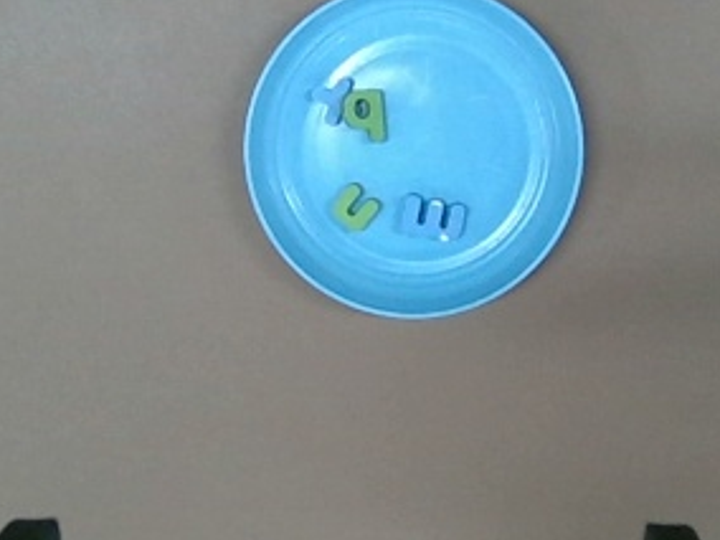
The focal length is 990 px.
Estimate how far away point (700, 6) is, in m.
0.590
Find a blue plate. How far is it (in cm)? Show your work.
Position in the image: (414, 145)
Opposite edges: (244, 149), (581, 149)
Size in pixels = 581 - 244 = 337 px
Real size ≈ 20.0 cm
Distance = focal length * real size / size in pixels = 990 * 20.0 / 337 = 58.8 cm
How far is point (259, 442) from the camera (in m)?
0.634
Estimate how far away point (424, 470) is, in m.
0.634
